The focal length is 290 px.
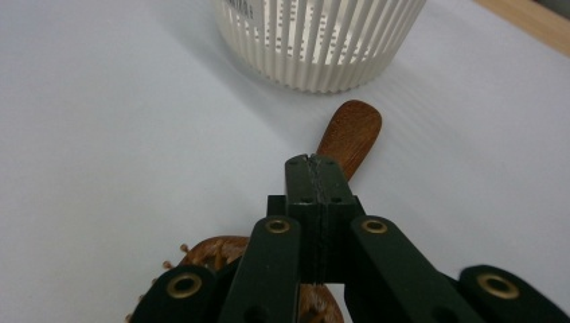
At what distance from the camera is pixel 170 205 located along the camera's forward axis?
16.1 cm

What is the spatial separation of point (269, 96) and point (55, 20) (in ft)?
0.57

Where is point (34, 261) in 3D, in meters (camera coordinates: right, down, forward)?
(-0.123, 0.049, 0.142)

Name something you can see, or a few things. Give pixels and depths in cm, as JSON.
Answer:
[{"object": "basket", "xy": [323, 46], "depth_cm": 16.8}]

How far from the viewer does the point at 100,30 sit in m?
0.22

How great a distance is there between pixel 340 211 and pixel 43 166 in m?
0.18

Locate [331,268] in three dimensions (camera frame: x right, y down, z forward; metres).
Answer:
(0.013, 0.030, 0.082)

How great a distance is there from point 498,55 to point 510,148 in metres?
0.09

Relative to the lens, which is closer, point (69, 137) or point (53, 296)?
point (53, 296)

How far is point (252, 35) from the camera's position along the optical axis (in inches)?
6.92

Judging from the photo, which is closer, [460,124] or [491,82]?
[460,124]

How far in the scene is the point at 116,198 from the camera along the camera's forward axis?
160 millimetres

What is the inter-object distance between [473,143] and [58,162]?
0.858 ft

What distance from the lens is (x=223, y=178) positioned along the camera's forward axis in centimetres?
17.1

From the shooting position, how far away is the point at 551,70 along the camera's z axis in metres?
0.24

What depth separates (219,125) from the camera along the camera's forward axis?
0.19 metres

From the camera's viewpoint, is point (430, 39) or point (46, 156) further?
point (430, 39)

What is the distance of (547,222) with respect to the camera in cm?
17.4
